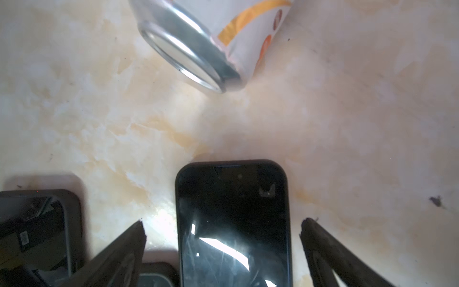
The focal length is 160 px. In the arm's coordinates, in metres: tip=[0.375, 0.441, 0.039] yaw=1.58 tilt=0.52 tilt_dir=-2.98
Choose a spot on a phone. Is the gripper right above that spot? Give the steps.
Phone: pixel (232, 196)
Going straight down, the gripper lands at: (222, 217)
Error right in the image ≈ 0.006 m
Error up in the image ≈ 0.013 m
Image right, in the arm's axes = (cos(yaw), sin(yaw)) = (cos(1.58), sin(1.58)) = (-0.009, 1.000)
Image up, in the arm's axes = (-sin(yaw), cos(yaw)) = (-1.000, -0.009)
Move = error right × image right + error up × image up = 0.006 × (-0.009, 1.000) + 0.013 × (-1.000, -0.009) = (-0.013, 0.006) m
Goal = tip + move = (0.375, 0.441) + (-0.013, 0.006) = (0.362, 0.447) m
Distance to move = √((-0.013)² + 0.006²) = 0.014 m
Lined up (within 0.02 m)? 0.014 < 0.02, so yes
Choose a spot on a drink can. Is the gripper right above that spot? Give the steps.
Drink can: pixel (212, 37)
Going straight down, the gripper lands at: (222, 217)
Error right in the image ≈ 0.002 m
Error up in the image ≈ 0.082 m
Image right, in the arm's axes = (cos(yaw), sin(yaw)) = (cos(1.58), sin(1.58)) = (-0.009, 1.000)
Image up, in the arm's axes = (-sin(yaw), cos(yaw)) = (-1.000, -0.009)
Move = error right × image right + error up × image up = 0.002 × (-0.009, 1.000) + 0.082 × (-1.000, -0.009) = (-0.082, 0.001) m
Goal = tip + move = (0.375, 0.441) + (-0.082, 0.001) = (0.293, 0.442) m
Distance to move = √((-0.082)² + 0.001²) = 0.082 m
Lined up (within 0.02 m)? 0.082 ≥ 0.02, so no
